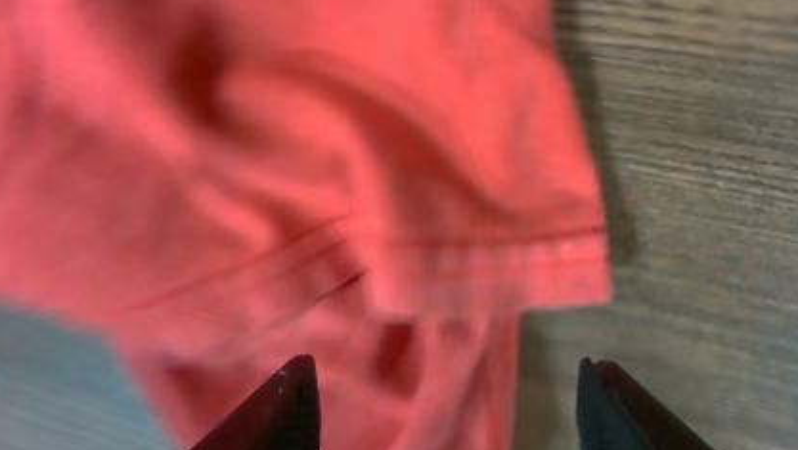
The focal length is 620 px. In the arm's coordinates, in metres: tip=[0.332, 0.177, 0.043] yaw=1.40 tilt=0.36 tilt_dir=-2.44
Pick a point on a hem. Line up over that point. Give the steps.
Hem: at (488, 267)
Spot straight below the gripper: (511, 295)
Offset right in the picture ≈ -0.004 m
Offset up in the picture ≈ 0.006 m
Picture right, in the arm's axes = (cos(yaw), sin(yaw)) = (cos(1.40), sin(1.40)) = (0.170, 0.985)
Picture up, in the arm's axes = (-sin(yaw), cos(yaw)) = (-0.985, 0.170)
Move = offset right × picture right + offset up × picture up = -0.004 × (0.170, 0.985) + 0.006 × (-0.985, 0.170) = (-0.007, -0.003) m
Target = tip + move = (0.332, 0.177) + (-0.007, -0.003) = (0.325, 0.174) m
Distance to move = √((-0.007)² + (-0.003)²) = 0.008 m
Lined up to begin with (within 0.02 m)? 0.008 < 0.02, so yes
